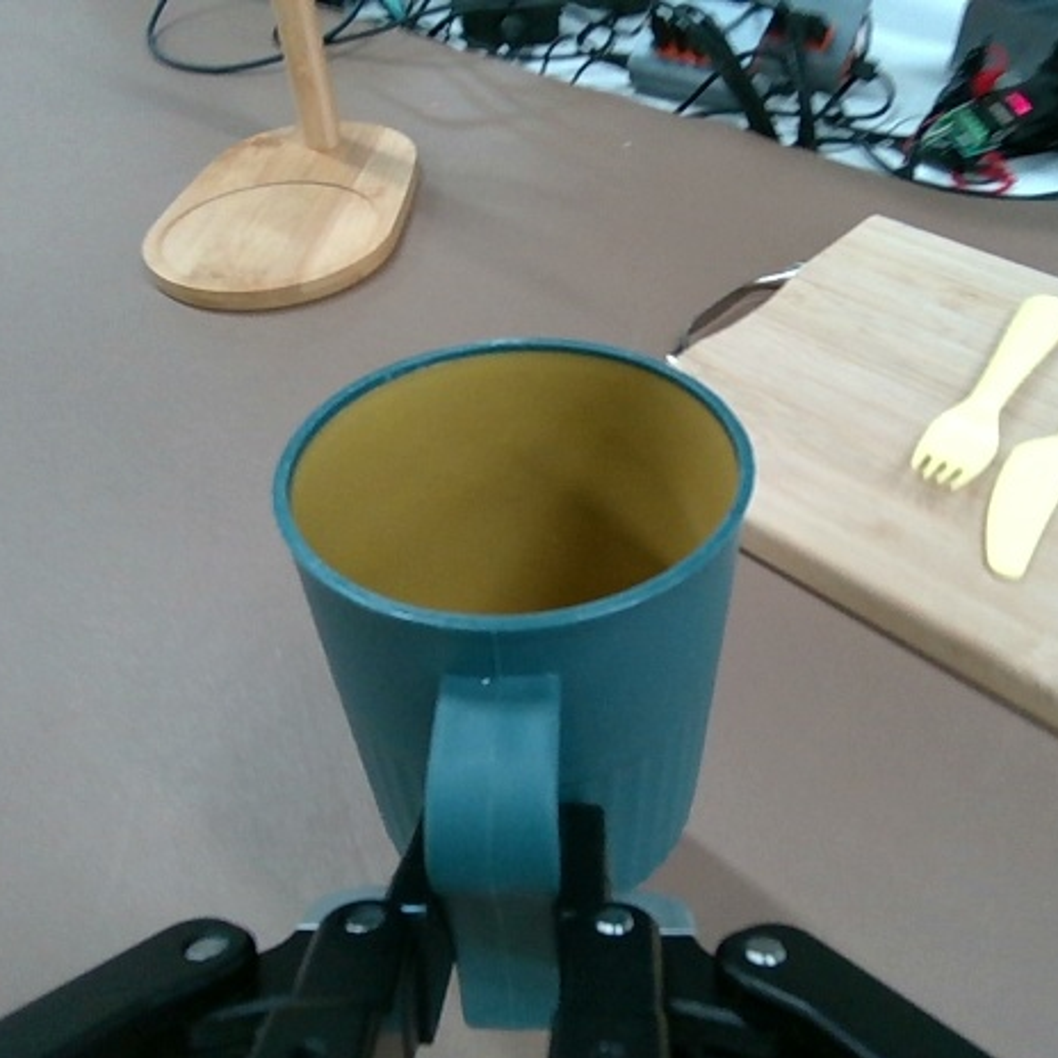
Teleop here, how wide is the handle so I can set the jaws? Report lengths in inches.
Around 0.7 inches across.
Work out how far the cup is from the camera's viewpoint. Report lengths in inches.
Around 8.1 inches.
